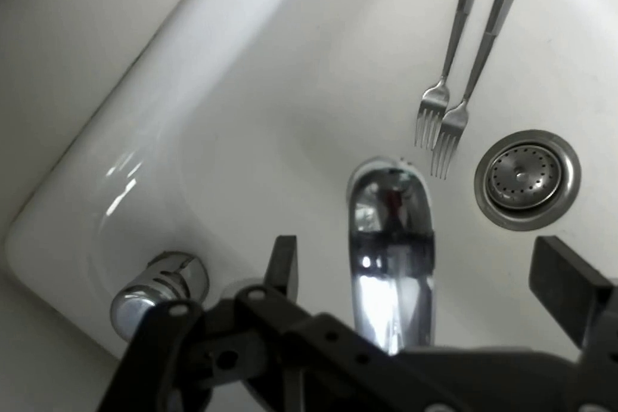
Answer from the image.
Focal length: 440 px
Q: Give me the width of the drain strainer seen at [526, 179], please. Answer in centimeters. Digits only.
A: 8.1
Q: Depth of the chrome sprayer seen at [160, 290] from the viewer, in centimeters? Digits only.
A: 26.0
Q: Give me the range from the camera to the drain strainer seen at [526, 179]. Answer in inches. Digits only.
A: 19.1
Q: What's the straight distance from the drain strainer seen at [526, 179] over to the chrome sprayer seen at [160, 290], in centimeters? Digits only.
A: 39.7
